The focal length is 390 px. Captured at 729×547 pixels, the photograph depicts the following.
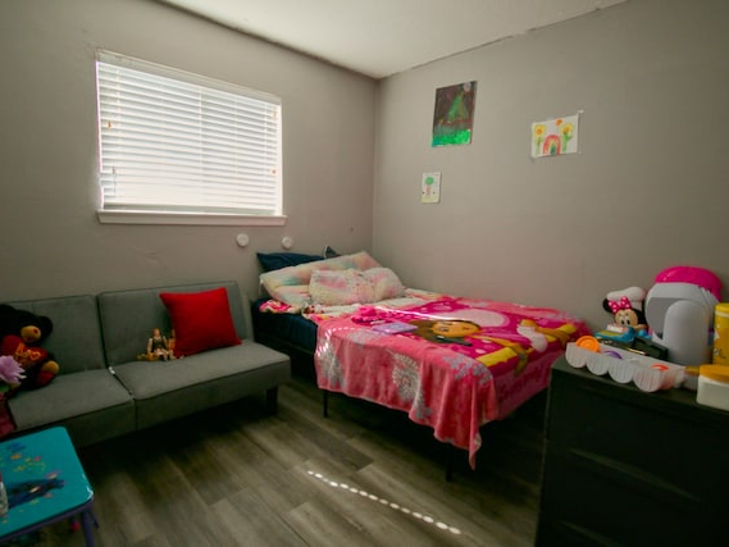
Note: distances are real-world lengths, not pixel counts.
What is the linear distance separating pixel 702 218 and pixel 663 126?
1.91 feet

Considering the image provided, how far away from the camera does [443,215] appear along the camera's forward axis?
3.42 metres

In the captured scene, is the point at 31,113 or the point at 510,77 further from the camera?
the point at 510,77

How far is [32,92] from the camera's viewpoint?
2.04 m

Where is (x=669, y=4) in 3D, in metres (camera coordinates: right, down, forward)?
(1.73, -1.53, 2.28)

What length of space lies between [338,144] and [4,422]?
118 inches

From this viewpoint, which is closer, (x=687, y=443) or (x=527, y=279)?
(x=687, y=443)

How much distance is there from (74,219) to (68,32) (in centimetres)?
104

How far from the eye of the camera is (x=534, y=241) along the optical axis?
2.91 meters

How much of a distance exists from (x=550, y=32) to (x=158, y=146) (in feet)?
9.10

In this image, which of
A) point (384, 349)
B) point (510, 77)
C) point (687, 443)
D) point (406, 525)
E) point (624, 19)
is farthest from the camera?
point (510, 77)

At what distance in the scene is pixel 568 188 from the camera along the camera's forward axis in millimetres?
2725

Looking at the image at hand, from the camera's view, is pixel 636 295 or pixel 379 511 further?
pixel 636 295

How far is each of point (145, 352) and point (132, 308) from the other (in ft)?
0.93

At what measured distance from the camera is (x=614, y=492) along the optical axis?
1.11m

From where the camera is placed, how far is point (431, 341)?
6.75 feet

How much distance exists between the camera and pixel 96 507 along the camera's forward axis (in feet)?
5.23

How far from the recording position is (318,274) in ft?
9.84

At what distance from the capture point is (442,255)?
3.47 meters

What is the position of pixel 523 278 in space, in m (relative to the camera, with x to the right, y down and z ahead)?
(1.19, 0.04, 2.98)

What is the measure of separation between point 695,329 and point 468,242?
2.17m

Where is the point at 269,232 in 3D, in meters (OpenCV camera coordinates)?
(-0.78, -0.34, 3.17)

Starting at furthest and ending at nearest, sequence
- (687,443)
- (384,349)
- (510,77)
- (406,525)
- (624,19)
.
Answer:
(510,77) → (624,19) → (384,349) → (406,525) → (687,443)
